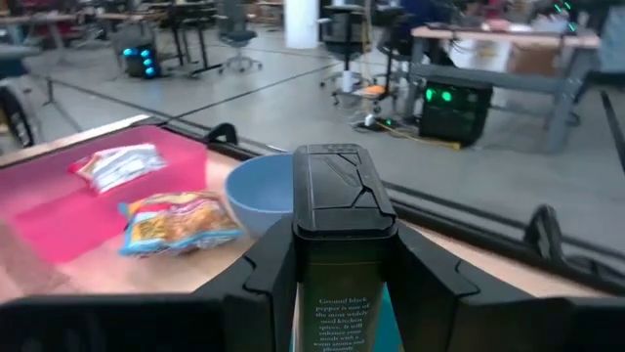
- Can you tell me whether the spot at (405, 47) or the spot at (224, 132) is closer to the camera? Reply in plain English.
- The spot at (224, 132) is nearer the lens.
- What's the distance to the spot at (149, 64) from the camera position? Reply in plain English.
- I'd estimate 457 cm.
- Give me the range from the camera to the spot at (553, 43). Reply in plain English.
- Roughly 231 cm.
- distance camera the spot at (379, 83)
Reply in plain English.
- It's roughly 355 cm from the lens.
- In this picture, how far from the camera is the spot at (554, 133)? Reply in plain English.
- It's 257 cm away.
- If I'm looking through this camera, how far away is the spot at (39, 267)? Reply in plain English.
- I'd estimate 38 cm.
